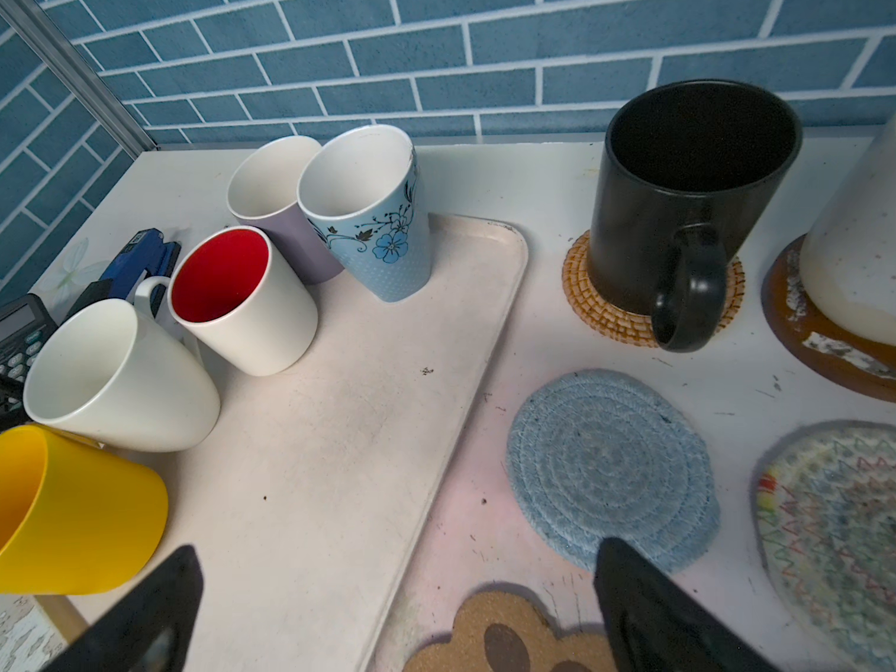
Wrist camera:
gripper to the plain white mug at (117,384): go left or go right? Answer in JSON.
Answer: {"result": "left"}
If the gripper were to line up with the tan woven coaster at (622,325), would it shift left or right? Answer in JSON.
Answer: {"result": "right"}
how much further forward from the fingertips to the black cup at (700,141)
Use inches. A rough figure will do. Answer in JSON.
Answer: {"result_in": 7}
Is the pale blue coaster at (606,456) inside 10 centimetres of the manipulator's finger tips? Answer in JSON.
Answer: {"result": false}
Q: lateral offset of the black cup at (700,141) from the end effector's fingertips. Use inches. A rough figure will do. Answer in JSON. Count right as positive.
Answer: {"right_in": 7}
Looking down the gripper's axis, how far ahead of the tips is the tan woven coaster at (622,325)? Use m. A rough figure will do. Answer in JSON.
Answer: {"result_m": 0.17}
